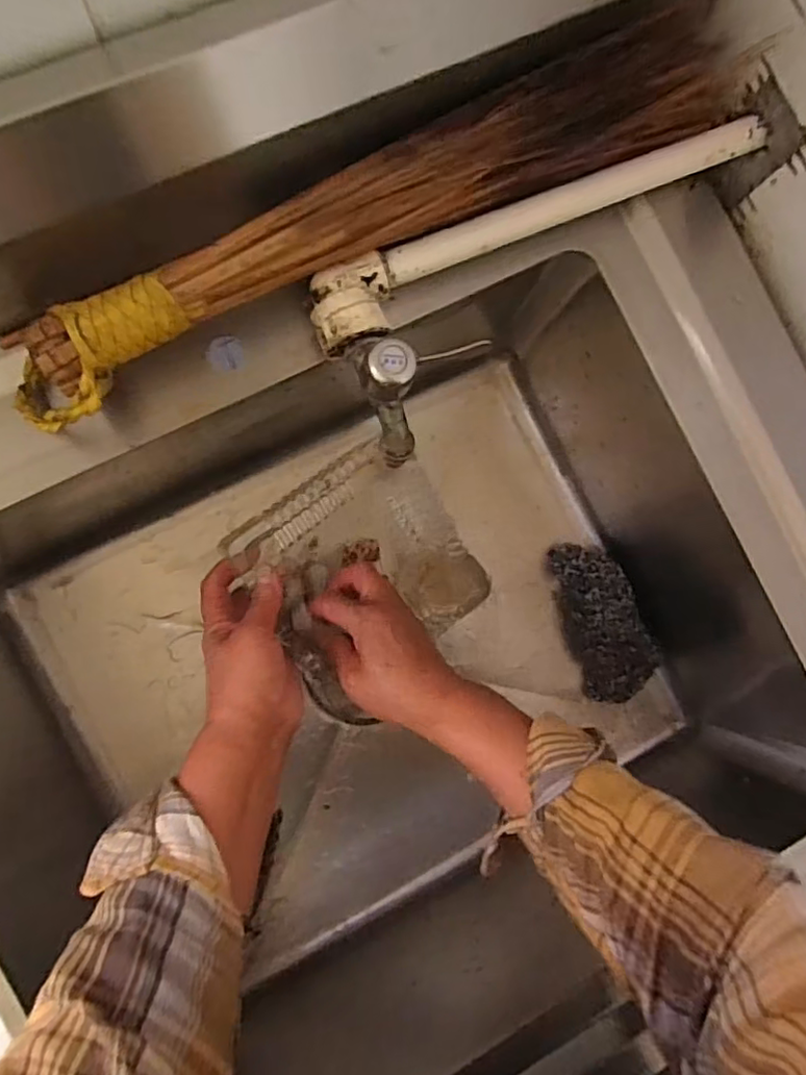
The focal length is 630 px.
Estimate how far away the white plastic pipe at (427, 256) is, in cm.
38.0
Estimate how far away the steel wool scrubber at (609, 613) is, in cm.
58.4
